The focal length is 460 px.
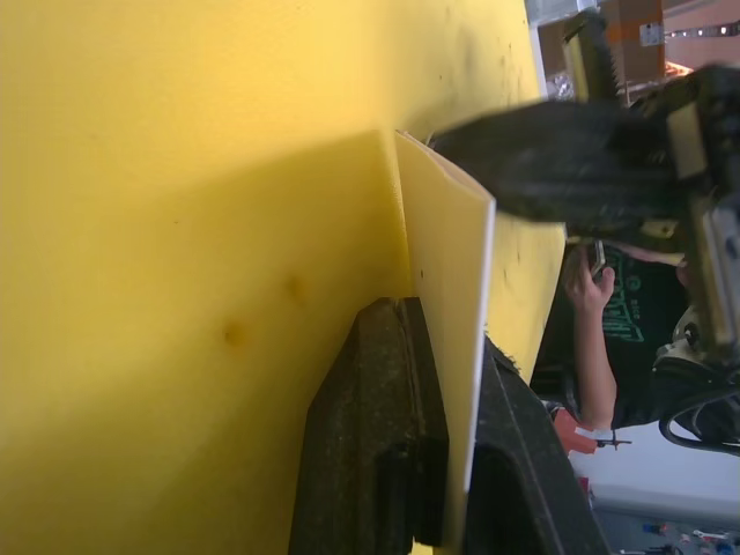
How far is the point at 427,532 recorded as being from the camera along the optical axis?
6.2 centimetres

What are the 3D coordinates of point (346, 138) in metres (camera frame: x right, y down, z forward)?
(-0.005, -0.029, 0.094)

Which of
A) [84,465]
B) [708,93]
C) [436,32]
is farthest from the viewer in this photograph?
[436,32]

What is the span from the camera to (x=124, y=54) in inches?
2.18

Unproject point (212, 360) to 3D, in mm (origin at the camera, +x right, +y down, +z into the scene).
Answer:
(-22, 11, 64)

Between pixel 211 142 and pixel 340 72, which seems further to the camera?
pixel 340 72

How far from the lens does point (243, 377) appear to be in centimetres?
6.7

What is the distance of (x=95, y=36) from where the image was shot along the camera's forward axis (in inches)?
2.07

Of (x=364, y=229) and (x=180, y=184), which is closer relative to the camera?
(x=180, y=184)

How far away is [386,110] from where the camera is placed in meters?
0.109

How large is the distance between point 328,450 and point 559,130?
96 millimetres

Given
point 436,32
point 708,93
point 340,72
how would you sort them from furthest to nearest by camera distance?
point 436,32
point 708,93
point 340,72

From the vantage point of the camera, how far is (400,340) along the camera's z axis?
0.249 ft

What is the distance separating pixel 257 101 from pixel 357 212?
0.031 metres

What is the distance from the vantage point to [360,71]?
99mm

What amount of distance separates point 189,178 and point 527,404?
57mm

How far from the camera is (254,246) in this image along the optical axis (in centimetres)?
7.1

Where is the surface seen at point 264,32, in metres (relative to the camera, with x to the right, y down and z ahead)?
(-0.018, -0.041, 0.075)

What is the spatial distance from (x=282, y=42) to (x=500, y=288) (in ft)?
0.446

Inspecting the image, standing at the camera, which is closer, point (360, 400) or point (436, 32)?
point (360, 400)

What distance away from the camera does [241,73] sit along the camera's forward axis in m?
0.070
